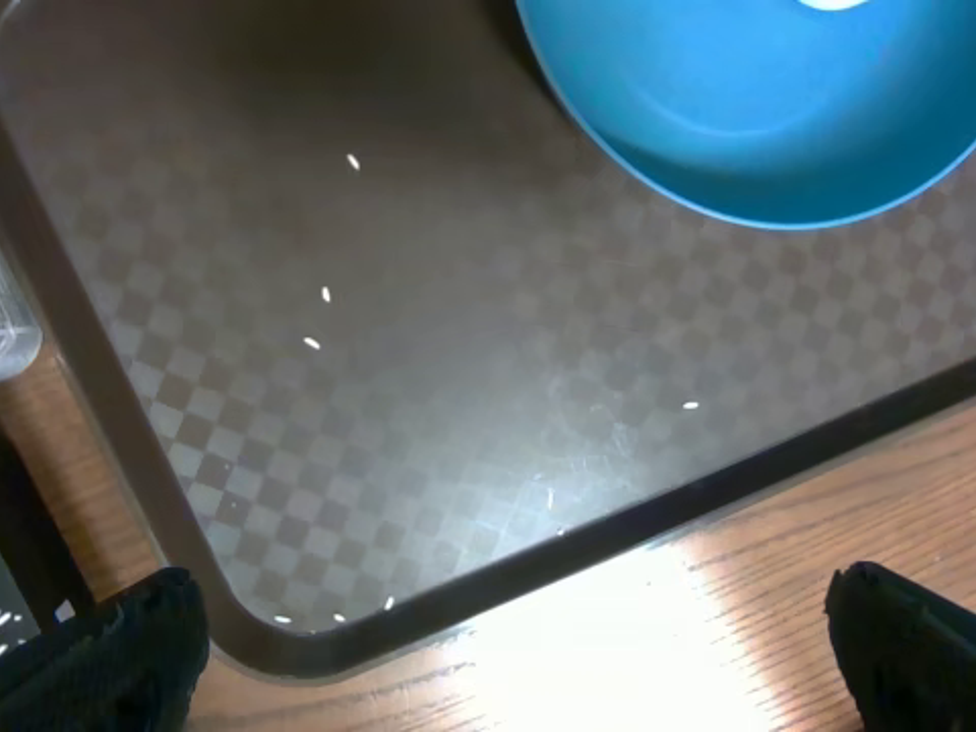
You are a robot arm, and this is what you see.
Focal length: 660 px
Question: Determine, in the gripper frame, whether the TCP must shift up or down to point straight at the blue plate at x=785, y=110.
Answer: up

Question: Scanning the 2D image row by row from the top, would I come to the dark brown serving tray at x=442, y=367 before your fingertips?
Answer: yes

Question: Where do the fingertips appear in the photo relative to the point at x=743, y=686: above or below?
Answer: above

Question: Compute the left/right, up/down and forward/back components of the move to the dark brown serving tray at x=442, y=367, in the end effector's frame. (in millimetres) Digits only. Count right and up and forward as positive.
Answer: -29, -47, 173

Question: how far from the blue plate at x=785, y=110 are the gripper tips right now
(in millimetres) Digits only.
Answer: 257

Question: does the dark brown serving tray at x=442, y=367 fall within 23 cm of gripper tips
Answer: yes

